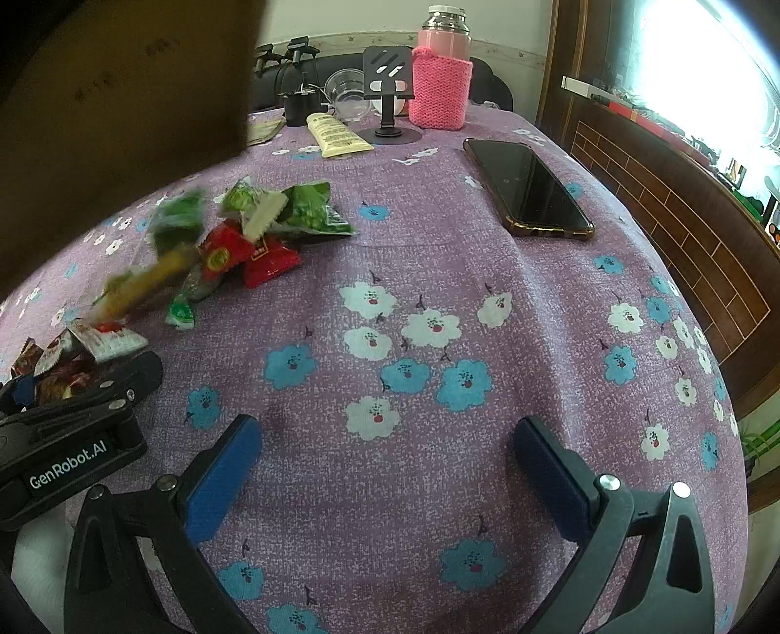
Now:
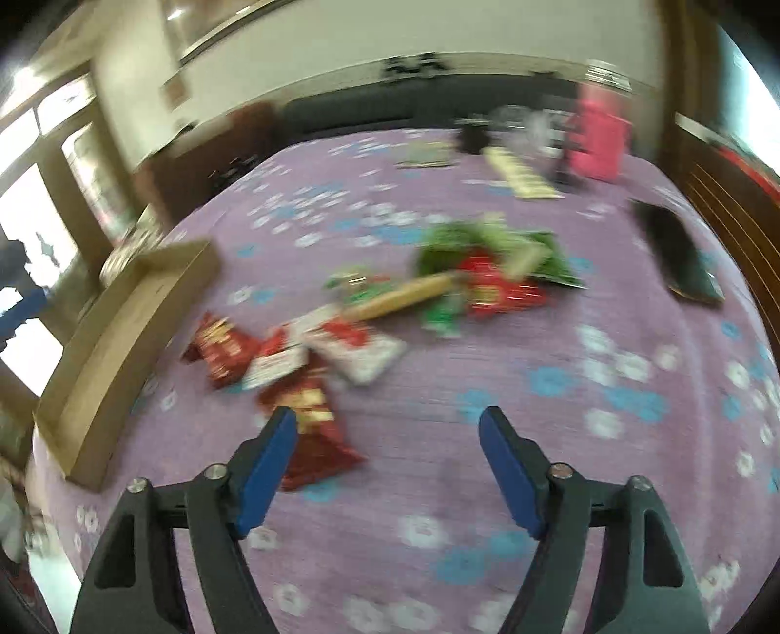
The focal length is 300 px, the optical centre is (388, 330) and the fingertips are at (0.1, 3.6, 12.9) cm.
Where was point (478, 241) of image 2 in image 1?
[230, 208]
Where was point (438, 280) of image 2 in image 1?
[169, 263]
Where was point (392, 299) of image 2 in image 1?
[127, 289]
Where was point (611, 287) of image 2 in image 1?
[413, 231]
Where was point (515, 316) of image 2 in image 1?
[267, 288]
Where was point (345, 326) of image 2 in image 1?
[98, 325]
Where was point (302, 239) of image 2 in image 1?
[108, 248]
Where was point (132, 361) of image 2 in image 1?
out of view
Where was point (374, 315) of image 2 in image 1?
[117, 311]
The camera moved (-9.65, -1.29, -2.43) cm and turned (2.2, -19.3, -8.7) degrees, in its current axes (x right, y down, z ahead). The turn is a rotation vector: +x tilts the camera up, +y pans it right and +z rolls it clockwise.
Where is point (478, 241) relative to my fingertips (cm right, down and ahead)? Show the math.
In image 1: (230, 208)
Lens distortion: too large to triangulate
Estimated depth ≈ 20.0 cm
Right of the camera ≈ 6.4 cm
Down from the camera ≈ -6.3 cm
Offset = (right, down, depth) - fingertips = (6.4, -6.3, 20.0) - (0.1, 3.6, 12.9) = (6.3, -9.9, 7.1) cm
Is that point where the fingertips would close? no
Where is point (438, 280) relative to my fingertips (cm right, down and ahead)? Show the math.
In image 1: (169, 263)
Lens distortion: too large to triangulate
Estimated depth ≈ 19.0 cm
Right of the camera = (x - centre x) · depth / focal length = (438 - 388) · 19.0 / 300 = 3.2 cm
Down from the camera = (y - centre y) · depth / focal length = (280 - 330) · 19.0 / 300 = -3.2 cm
Offset = (right, down, depth) - fingertips = (3.2, -3.2, 19.0) - (0.1, 3.6, 12.9) = (3.1, -6.8, 6.1) cm
Is that point where the fingertips would close? no
